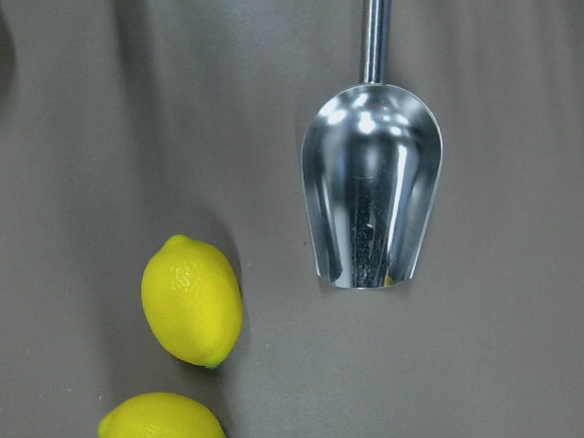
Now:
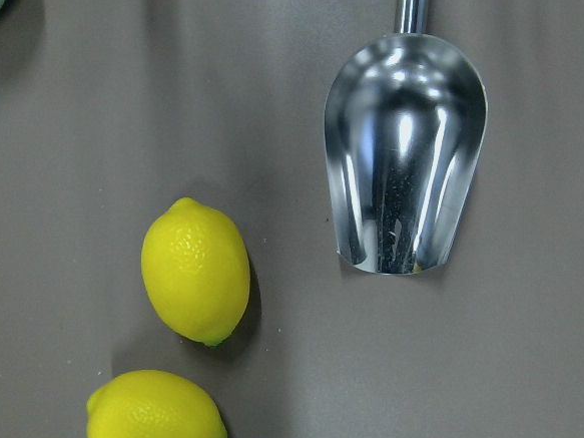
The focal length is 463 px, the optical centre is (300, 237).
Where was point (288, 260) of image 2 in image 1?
[272, 281]
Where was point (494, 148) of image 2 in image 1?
[447, 172]
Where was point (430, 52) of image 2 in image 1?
[391, 97]
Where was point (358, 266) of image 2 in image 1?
[334, 283]
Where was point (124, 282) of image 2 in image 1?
[118, 311]
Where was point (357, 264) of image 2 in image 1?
[333, 281]
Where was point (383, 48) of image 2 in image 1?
[350, 94]
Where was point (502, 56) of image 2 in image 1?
[450, 91]
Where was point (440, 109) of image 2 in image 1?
[400, 144]
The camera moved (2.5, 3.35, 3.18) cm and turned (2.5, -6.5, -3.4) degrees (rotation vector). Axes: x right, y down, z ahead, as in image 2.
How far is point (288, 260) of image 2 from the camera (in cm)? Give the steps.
In image 1: (272, 281)
Lens distortion: small
Corrected for the turn = (272, 281) rotated by (-2.5, 6.5, 3.4) degrees = (321, 301)
Shift in y = 301 - 260 = 41 px
Pixels from centre = 301 - 237 = 64 px
Depth = (focal length × move down - pixels from centre × move ahead) / shift = (463 × 3.35 - 64 × 3.18) / 41 = (1551.05 - 203.52) / 41 = 1347.53 / 41 = 32.9 cm
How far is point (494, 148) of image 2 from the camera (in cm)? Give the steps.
In image 1: (447, 172)
Lens distortion: small
Corrected for the turn = (447, 172) rotated by (-2.5, 6.5, 3.4) degrees = (510, 201)
Shift in y = 201 - 148 = 53 px
Pixels from centre = 201 - 237 = -36 px
Depth = (focal length × move down - pixels from centre × move ahead) / shift = (463 × 3.35 - (-36) × 3.18) / 53 = (1551.05 - (-114.48)) / 53 = 1665.53 / 53 = 31.4 cm
